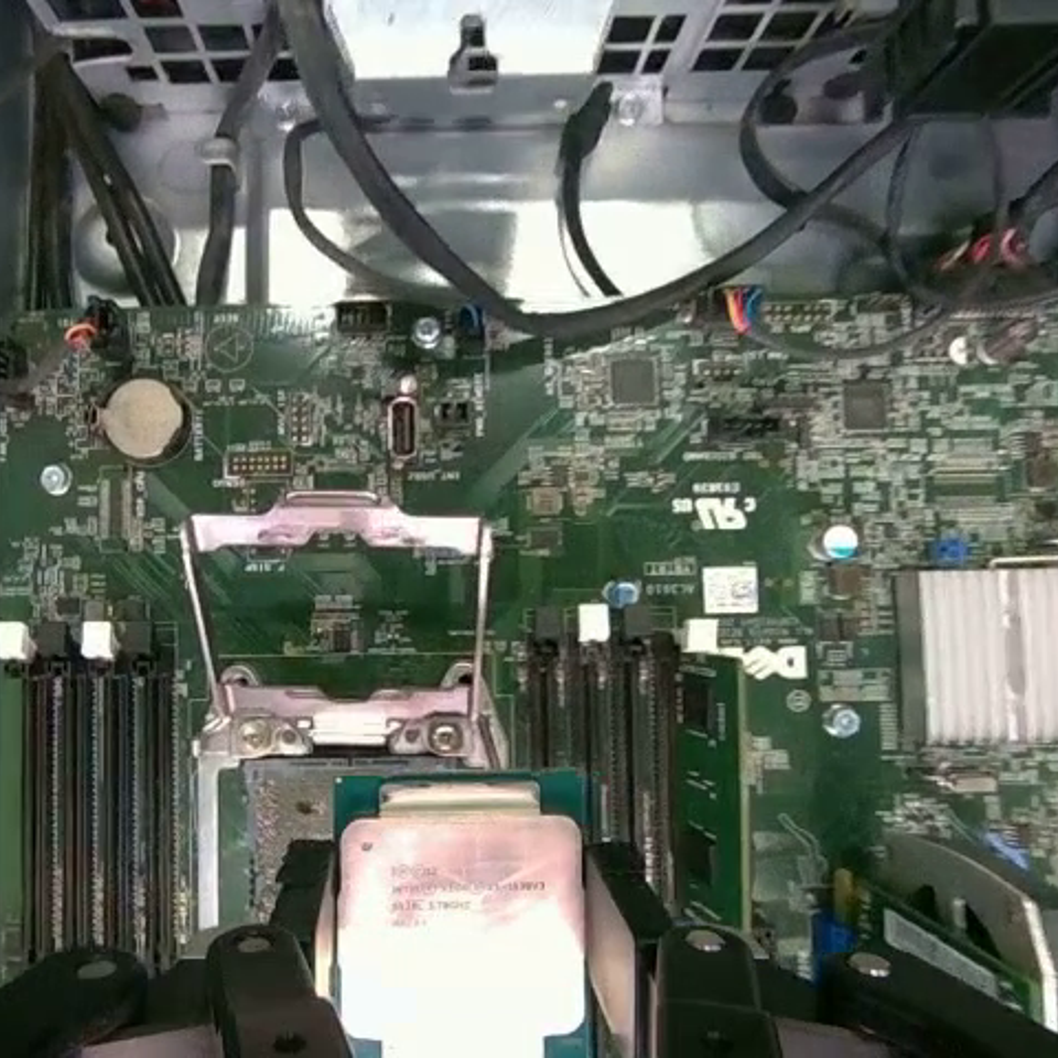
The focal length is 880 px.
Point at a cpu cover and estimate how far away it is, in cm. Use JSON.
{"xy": [338, 530], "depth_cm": 21.8}
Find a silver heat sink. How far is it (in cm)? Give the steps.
Location: (999, 649)
Endpoints: (1002, 567), (1009, 743)
Size in pixels = sqrt((1009 - 1002)^2 + (743 - 567)^2) = 176 px
Real size: about 4.2 cm
Distance from the camera = focal length * real size / size in pixels = 880 * 4.2 / 176 = 21.0 cm
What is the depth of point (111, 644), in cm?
20.2
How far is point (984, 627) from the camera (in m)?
0.21
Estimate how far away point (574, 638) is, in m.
0.21
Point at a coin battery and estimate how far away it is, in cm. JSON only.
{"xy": [144, 413], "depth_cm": 21.6}
